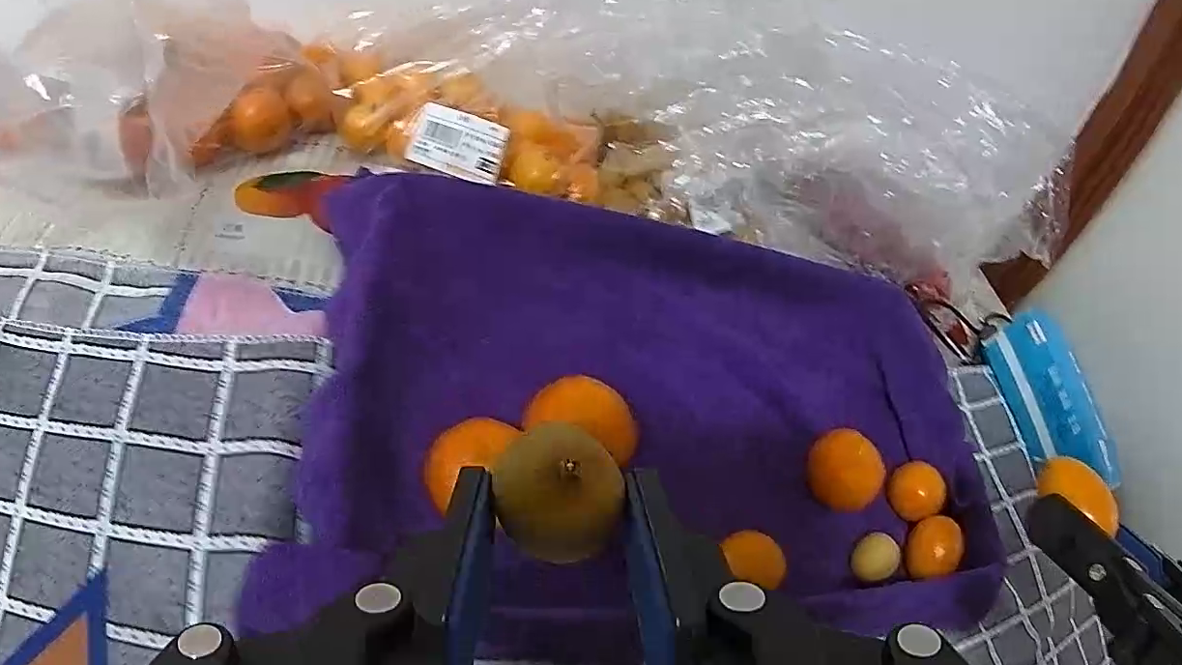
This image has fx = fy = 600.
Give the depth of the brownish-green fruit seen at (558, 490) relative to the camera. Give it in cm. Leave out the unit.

10.9

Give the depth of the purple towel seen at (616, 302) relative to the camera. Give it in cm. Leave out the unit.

31.1

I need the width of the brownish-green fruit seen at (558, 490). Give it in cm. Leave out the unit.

2.6

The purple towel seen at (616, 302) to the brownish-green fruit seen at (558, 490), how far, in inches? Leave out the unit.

8.3

